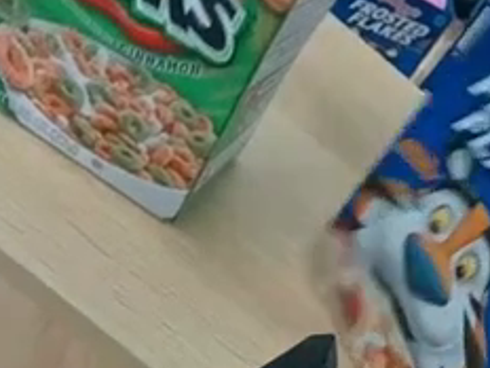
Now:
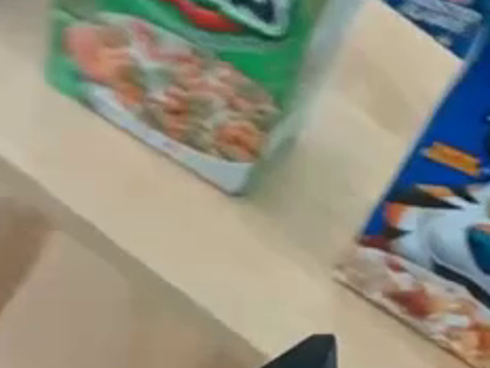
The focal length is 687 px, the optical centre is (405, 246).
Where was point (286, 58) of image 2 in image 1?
[229, 85]
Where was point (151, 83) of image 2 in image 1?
[81, 98]
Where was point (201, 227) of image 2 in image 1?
[127, 254]
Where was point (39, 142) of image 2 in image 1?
out of view
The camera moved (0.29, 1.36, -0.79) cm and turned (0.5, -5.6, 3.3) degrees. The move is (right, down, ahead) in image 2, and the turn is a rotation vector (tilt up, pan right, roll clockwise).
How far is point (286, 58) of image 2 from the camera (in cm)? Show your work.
In image 1: (229, 85)
Lens distortion: small
Without the rotation = (229, 85) rotated by (-0.5, 5.6, -3.3) degrees = (291, 103)
Disparity in y = 103 - 58 = 45 px
Pixels from centre = 103 - 246 = -143 px
Depth = (focal length * move down - pixels from centre * move ahead) / disparity = (687 * 1.36 - (-143) * (-0.79)) / 45 = (934.32 - 112.97) / 45 = 821.35 / 45 = 18.3 cm
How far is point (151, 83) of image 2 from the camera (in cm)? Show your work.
In image 1: (81, 98)
Lens distortion: small
Without the rotation = (81, 98) rotated by (-0.5, 5.6, -3.3) degrees = (153, 126)
Disparity in y = 126 - 83 = 43 px
Pixels from centre = 126 - 246 = -120 px
Depth = (focal length * move down - pixels from centre * move ahead) / disparity = (687 * 1.36 - (-120) * (-0.79)) / 43 = (934.32 - 94.8) / 43 = 839.52 / 43 = 19.5 cm
